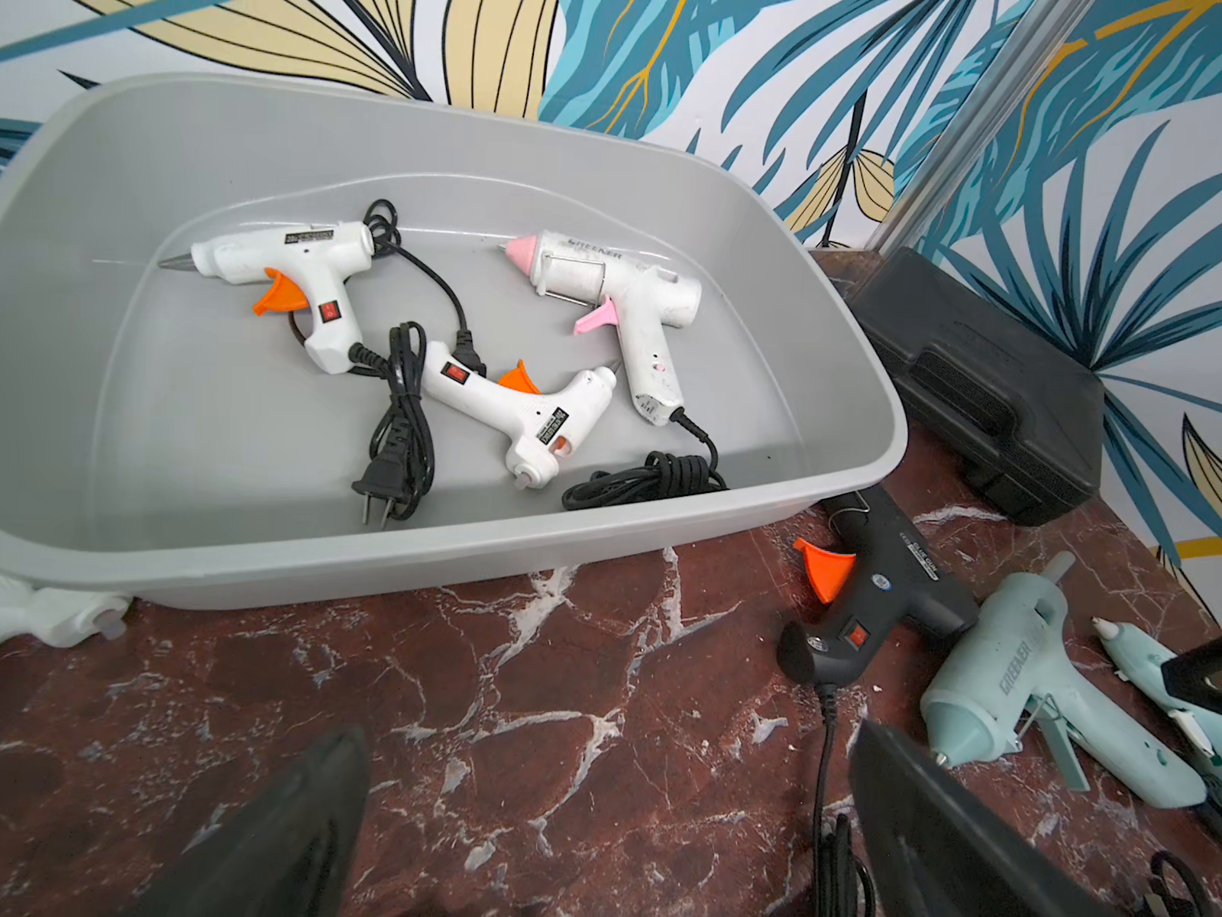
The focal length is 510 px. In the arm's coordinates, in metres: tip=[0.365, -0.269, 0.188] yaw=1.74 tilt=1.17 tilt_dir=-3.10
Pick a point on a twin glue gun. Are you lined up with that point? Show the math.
Twin glue gun: pixel (535, 414)
Spot straight below the gripper: (489, 834)
Error right in the image ≈ -0.005 m, after correcting for the viewing angle (in raw pixels, the point is right of the landing spot)
Error up in the image ≈ 0.200 m
Image right, in the arm's axes = (cos(yaw), sin(yaw)) = (cos(1.74), sin(1.74)) = (-0.168, 0.986)
Image up, in the arm's axes = (-sin(yaw), cos(yaw)) = (-0.986, -0.168)
Move = error right * image right + error up * image up = -0.005 * (-0.168, 0.986) + 0.200 * (-0.986, -0.168) = (-0.196, -0.039) m
Target = tip + move = (0.365, -0.269) + (-0.196, -0.039) = (0.169, -0.308) m
Length of the move = sqrt((-0.196)^2 + (-0.039)^2) = 0.200 m
Lined up (within 0.02 m)? 0.200 >= 0.02, so no
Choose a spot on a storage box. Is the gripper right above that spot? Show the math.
Storage box: pixel (352, 555)
Spot straight below the gripper: (489, 834)
Error right in the image ≈ -0.071 m
Error up in the image ≈ 0.068 m
Image right, in the arm's axes = (cos(yaw), sin(yaw)) = (cos(1.74), sin(1.74)) = (-0.168, 0.986)
Image up, in the arm's axes = (-sin(yaw), cos(yaw)) = (-0.986, -0.168)
Move = error right * image right + error up * image up = -0.071 * (-0.168, 0.986) + 0.068 * (-0.986, -0.168) = (-0.055, -0.081) m
Target = tip + move = (0.365, -0.269) + (-0.055, -0.081) = (0.310, -0.350) m
Length of the move = sqrt((-0.055)^2 + (-0.081)^2) = 0.098 m
Lined up (within 0.02 m)? 0.098 >= 0.02, so no
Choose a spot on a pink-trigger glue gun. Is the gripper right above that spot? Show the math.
Pink-trigger glue gun: pixel (638, 319)
Spot straight below the gripper: (489, 834)
Error right in the image ≈ 0.063 m
Error up in the image ≈ 0.306 m
Image right, in the arm's axes = (cos(yaw), sin(yaw)) = (cos(1.74), sin(1.74)) = (-0.168, 0.986)
Image up, in the arm's axes = (-sin(yaw), cos(yaw)) = (-0.986, -0.168)
Move = error right * image right + error up * image up = 0.063 * (-0.168, 0.986) + 0.306 * (-0.986, -0.168) = (-0.312, 0.011) m
Target = tip + move = (0.365, -0.269) + (-0.312, 0.011) = (0.053, -0.258) m
Length of the move = sqrt((-0.312)^2 + 0.011^2) = 0.312 m
Lined up (within 0.02 m)? 0.312 >= 0.02, so no
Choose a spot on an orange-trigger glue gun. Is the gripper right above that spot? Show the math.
Orange-trigger glue gun: pixel (276, 261)
Spot straight below the gripper: (489, 834)
Error right in the image ≈ -0.176 m
Error up in the image ≈ 0.265 m
Image right, in the arm's axes = (cos(yaw), sin(yaw)) = (cos(1.74), sin(1.74)) = (-0.168, 0.986)
Image up, in the arm's axes = (-sin(yaw), cos(yaw)) = (-0.986, -0.168)
Move = error right * image right + error up * image up = -0.176 * (-0.168, 0.986) + 0.265 * (-0.986, -0.168) = (-0.232, -0.218) m
Target = tip + move = (0.365, -0.269) + (-0.232, -0.218) = (0.133, -0.487) m
Length of the move = sqrt((-0.232)^2 + (-0.218)^2) = 0.318 m
Lined up (within 0.02 m)? 0.318 >= 0.02, so no
